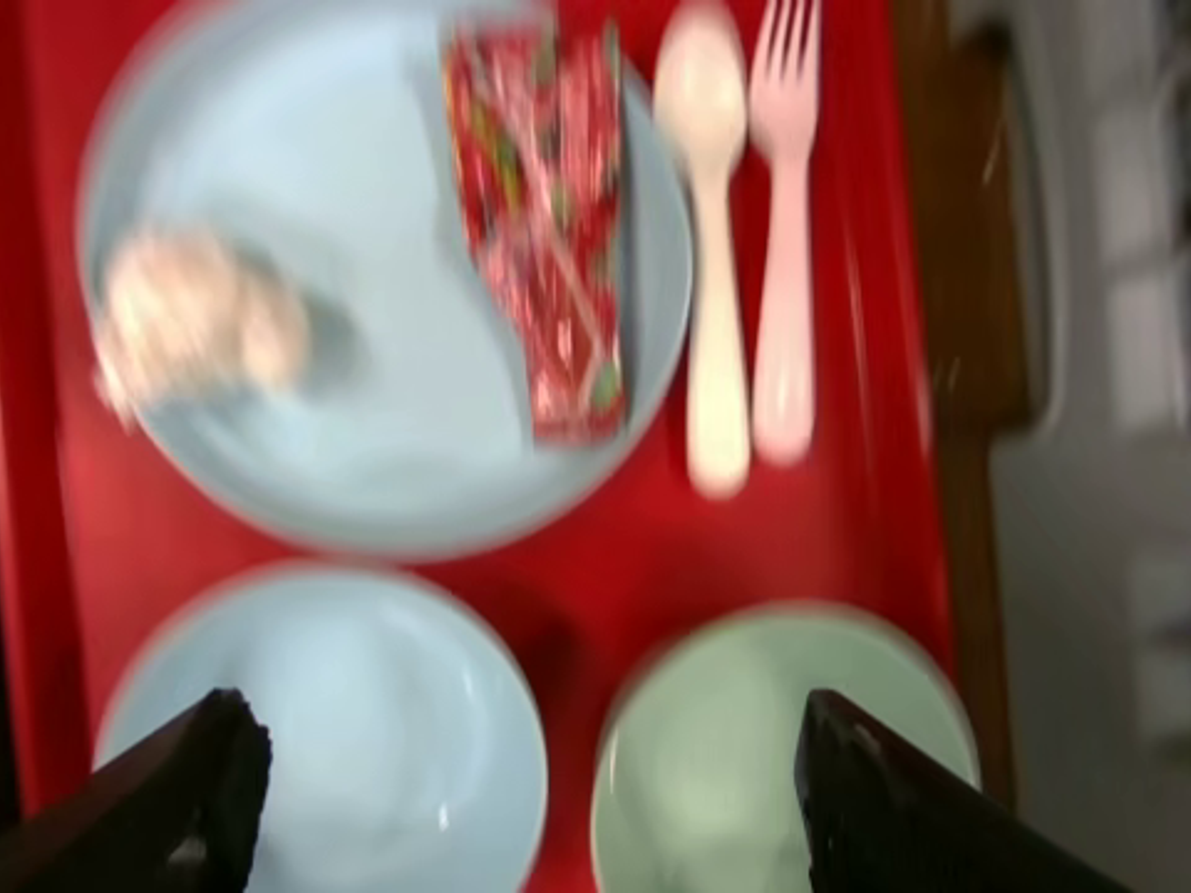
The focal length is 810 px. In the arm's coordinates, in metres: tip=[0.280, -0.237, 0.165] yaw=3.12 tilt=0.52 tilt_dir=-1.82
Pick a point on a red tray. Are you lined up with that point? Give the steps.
Red tray: pixel (120, 544)
Going straight down, the gripper lands at: (462, 576)
Offset right in the image ~ -0.108 m
Offset up in the image ~ 0.011 m
Image right, in the arm's axes = (cos(yaw), sin(yaw)) = (cos(3.12), sin(3.12)) = (-1.000, 0.022)
Image up, in the arm's axes = (-sin(yaw), cos(yaw)) = (-0.022, -1.000)
Move = offset right * image right + offset up * image up = -0.108 * (-1.000, 0.022) + 0.011 * (-0.022, -1.000) = (0.108, -0.013) m
New position = tip + move = (0.280, -0.237) + (0.108, -0.013) = (0.388, -0.250) m
Length of the move = sqrt(0.108**2 + (-0.013)**2) = 0.109 m
Lined up (within 0.02 m)? 0.109 >= 0.02, so no
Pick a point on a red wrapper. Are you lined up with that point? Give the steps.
Red wrapper: pixel (527, 83)
Going straight down, the gripper lands at: (462, 576)
Offset right in the image ~ 0.018 m
Offset up in the image ~ 0.157 m
Image right, in the arm's axes = (cos(yaw), sin(yaw)) = (cos(3.12), sin(3.12)) = (-1.000, 0.022)
Image up, in the arm's axes = (-sin(yaw), cos(yaw)) = (-0.022, -1.000)
Move = offset right * image right + offset up * image up = 0.018 * (-1.000, 0.022) + 0.157 * (-0.022, -1.000) = (-0.021, -0.157) m
New position = tip + move = (0.280, -0.237) + (-0.021, -0.157) = (0.259, -0.394) m
Length of the move = sqrt((-0.021)**2 + (-0.157)**2) = 0.158 m
Lined up (within 0.02 m)? 0.158 >= 0.02, so no
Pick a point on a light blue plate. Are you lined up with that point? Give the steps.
Light blue plate: pixel (274, 127)
Going straight down, the gripper lands at: (462, 576)
Offset right in the image ~ -0.063 m
Offset up in the image ~ 0.145 m
Image right, in the arm's axes = (cos(yaw), sin(yaw)) = (cos(3.12), sin(3.12)) = (-1.000, 0.022)
Image up, in the arm's axes = (-sin(yaw), cos(yaw)) = (-0.022, -1.000)
Move = offset right * image right + offset up * image up = -0.063 * (-1.000, 0.022) + 0.145 * (-0.022, -1.000) = (0.060, -0.146) m
New position = tip + move = (0.280, -0.237) + (0.060, -0.146) = (0.340, -0.383) m
Length of the move = sqrt(0.060**2 + (-0.146)**2) = 0.158 m
Lined up (within 0.02 m)? 0.158 >= 0.02, so no
